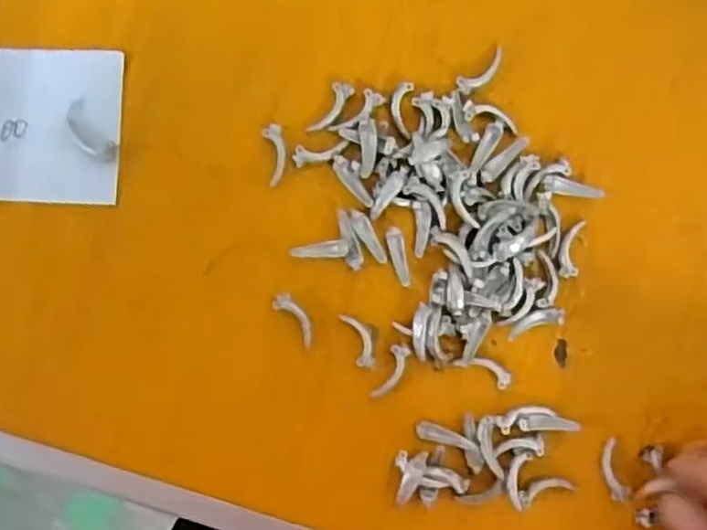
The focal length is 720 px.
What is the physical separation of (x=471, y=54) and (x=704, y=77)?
80 millimetres

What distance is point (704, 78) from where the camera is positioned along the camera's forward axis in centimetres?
24.5

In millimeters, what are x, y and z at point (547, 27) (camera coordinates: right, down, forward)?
(67, -82, 248)

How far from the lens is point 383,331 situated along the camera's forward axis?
0.248 m

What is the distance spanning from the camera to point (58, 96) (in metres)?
0.245

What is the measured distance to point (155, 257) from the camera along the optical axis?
25.0cm

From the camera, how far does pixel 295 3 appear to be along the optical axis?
251 millimetres

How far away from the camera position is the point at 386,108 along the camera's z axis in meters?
0.246

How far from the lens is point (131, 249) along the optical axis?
249mm

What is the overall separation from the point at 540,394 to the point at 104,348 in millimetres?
150

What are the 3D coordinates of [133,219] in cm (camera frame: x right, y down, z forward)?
(-7.5, -1.5, 24.8)

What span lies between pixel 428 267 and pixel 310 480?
0.275ft

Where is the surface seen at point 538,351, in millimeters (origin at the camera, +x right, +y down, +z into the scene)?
(64, 30, 247)

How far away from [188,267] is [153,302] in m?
0.017

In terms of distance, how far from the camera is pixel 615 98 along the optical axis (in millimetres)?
247

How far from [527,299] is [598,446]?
5.7cm

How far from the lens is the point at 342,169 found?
24.5 centimetres

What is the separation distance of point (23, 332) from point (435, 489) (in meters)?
0.148
